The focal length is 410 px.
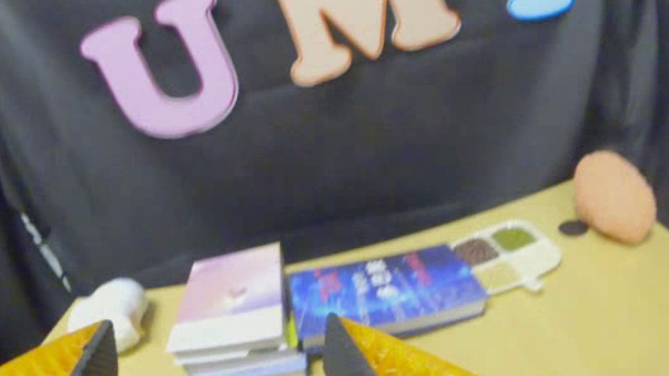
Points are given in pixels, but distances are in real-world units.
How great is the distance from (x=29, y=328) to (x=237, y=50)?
3.042ft

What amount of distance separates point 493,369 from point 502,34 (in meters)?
0.71

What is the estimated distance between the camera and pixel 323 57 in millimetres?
773

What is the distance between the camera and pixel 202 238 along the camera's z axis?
0.92 metres

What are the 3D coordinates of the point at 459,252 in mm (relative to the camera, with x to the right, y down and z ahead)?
(216, 123, 679)

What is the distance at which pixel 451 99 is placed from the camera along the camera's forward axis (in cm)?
82.1

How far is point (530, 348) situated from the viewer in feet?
1.50

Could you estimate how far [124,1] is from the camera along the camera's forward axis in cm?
70.4

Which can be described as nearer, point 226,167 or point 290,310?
point 290,310

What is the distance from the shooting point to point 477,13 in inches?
29.76

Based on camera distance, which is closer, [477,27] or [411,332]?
[411,332]

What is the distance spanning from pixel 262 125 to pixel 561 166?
2.292 ft

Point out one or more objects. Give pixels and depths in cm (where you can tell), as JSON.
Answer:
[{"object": "orange ball", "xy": [612, 195]}, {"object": "small palette", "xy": [508, 253], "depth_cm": 63.5}, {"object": "table", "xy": [618, 333]}, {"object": "blue book", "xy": [387, 288], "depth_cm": 58.4}]

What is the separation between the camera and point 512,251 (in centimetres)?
64.0

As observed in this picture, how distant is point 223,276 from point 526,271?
48.1 cm

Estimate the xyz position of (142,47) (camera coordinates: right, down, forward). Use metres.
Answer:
(-0.386, -0.341, 0.753)

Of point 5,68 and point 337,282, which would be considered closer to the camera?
point 337,282

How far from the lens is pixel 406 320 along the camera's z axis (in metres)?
0.52
